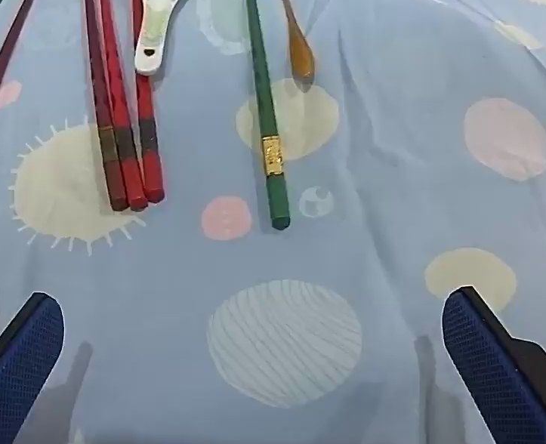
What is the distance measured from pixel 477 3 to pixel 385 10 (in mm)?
71

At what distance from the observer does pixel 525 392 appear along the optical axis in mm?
75

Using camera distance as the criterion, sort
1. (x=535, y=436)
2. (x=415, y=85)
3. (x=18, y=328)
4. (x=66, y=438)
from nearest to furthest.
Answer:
1. (x=535, y=436)
2. (x=18, y=328)
3. (x=66, y=438)
4. (x=415, y=85)

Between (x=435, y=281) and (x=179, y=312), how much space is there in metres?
0.092

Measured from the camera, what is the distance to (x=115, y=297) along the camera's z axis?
0.158 meters

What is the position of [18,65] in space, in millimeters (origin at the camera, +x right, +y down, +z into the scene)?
(-140, -83, 220)

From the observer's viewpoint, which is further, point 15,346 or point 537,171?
point 537,171

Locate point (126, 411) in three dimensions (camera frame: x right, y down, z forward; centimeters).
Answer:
(-4.6, 6.2, 13.6)

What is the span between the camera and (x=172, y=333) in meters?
0.152

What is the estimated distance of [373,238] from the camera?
0.573ft

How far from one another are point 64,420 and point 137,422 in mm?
25

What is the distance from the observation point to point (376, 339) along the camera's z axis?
0.502 feet

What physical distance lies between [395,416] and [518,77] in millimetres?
183

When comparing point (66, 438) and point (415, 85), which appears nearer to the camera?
point (66, 438)

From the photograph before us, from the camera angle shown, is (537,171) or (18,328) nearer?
(18,328)

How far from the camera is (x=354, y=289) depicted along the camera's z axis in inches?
6.41

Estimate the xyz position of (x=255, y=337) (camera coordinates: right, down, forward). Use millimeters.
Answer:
(-6, 38, 153)

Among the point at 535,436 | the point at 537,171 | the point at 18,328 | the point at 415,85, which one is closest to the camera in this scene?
the point at 535,436

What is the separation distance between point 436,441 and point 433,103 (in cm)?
15.2

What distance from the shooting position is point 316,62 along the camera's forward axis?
0.223 metres

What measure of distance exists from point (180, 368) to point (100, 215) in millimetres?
70

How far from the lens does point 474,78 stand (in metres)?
0.219

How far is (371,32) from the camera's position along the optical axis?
23.5 cm
